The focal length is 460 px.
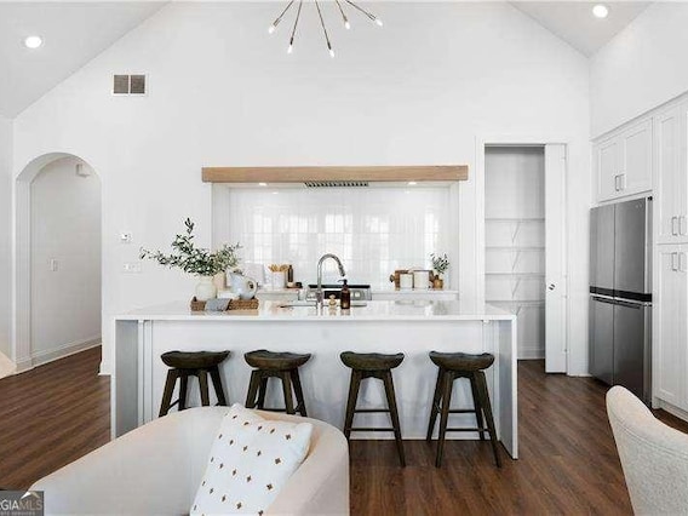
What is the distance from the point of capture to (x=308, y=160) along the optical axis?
4.94 meters

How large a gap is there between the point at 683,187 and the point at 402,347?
2461 mm

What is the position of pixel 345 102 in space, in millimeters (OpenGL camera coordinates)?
(23, 1678, -4919)

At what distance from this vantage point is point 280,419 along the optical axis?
156 cm

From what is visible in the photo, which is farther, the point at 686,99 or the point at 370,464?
the point at 686,99

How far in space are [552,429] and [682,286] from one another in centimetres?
146

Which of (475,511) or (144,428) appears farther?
(475,511)

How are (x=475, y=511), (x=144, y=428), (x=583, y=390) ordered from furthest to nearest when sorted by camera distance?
1. (x=583, y=390)
2. (x=475, y=511)
3. (x=144, y=428)

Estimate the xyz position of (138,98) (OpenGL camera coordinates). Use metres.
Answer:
(-2.23, 1.73, -5.03)

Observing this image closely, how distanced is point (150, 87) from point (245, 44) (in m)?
1.13

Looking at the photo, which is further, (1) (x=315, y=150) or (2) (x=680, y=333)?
(1) (x=315, y=150)

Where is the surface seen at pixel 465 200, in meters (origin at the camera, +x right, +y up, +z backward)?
(1.30, 0.61, -4.83)

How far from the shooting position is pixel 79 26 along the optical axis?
4.59m

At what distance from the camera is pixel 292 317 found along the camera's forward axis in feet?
9.11

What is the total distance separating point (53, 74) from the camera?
4.91m

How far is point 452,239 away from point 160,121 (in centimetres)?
347

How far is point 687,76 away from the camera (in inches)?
130

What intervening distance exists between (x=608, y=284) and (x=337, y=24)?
3.86 meters

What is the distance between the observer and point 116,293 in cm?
504

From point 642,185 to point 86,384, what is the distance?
5470mm

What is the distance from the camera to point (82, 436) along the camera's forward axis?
10.5ft

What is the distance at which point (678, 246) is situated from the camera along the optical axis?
3.41m

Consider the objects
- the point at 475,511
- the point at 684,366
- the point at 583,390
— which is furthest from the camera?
the point at 583,390
